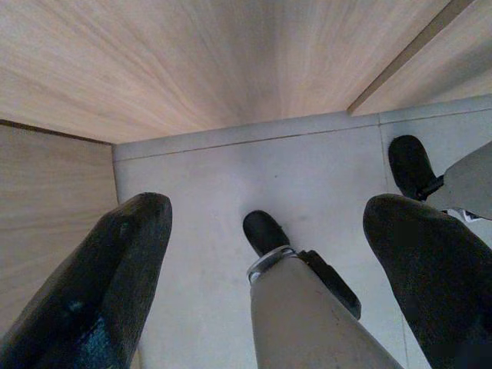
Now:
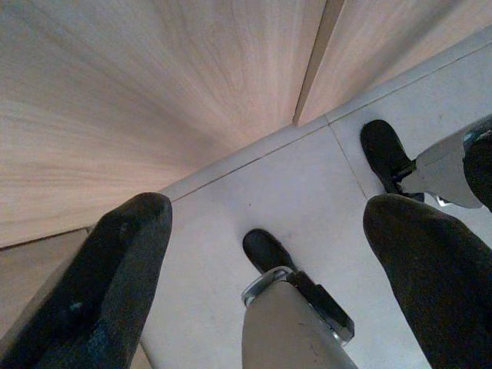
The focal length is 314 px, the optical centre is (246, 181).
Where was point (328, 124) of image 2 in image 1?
[379, 124]
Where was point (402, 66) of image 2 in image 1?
[476, 88]
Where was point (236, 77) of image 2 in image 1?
[354, 18]
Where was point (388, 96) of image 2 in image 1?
[446, 116]
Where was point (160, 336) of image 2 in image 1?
hidden
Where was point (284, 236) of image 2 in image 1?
[298, 217]
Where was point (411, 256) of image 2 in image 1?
on the gripper
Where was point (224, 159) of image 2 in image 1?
[266, 124]
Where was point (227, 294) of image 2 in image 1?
[224, 255]
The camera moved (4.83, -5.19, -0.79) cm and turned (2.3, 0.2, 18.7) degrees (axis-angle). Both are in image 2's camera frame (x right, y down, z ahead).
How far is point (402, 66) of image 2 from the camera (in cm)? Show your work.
Same point in image 1: (476, 88)
Lens distortion: small
Without the rotation = (476, 88) rotated by (-2.3, -0.2, -18.7) degrees = (432, 34)
Disparity in y = 34 - 66 = -32 px
Pixels from centre = 34 - 181 = -147 px
Depth = (focal length · move down - pixels from centre · move ahead) / disparity = (314 · (-5.19) - (-147) · (-0.79)) / (-32) = (-1629.66 - 116.13) / (-32) = -1745.79 / (-32) = 54.6 cm
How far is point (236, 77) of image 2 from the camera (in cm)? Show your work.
Same point in image 1: (354, 18)
Lens distortion: small
Without the rotation = (354, 18) rotated by (-2.3, -0.2, -18.7) degrees = (296, 9)
Disparity in y = 9 - 77 = -68 px
Pixels from centre = 9 - 181 = -172 px
Depth = (focal length · move down - pixels from centre · move ahead) / disparity = (314 · (-5.19) - (-172) · (-0.79)) / (-68) = (-1629.66 - 135.88) / (-68) = -1765.54 / (-68) = 26.0 cm
